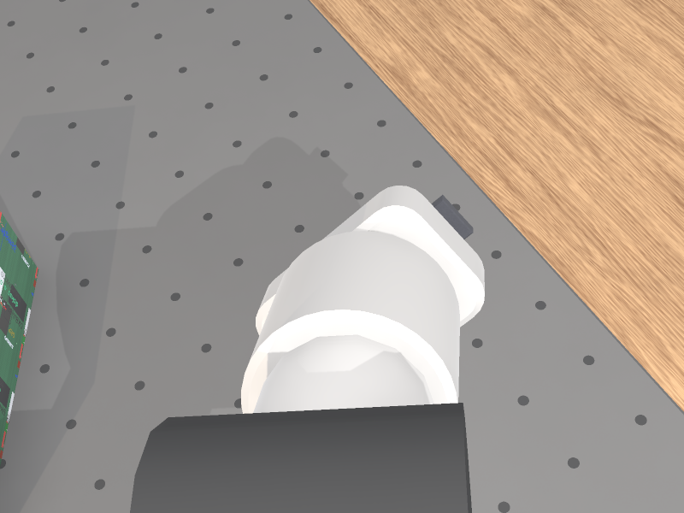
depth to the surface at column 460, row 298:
0.402 metres
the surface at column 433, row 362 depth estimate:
0.334 metres
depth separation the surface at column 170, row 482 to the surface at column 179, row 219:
0.376 metres
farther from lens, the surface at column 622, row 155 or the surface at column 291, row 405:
The surface at column 622, row 155
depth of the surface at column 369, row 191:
0.626 metres
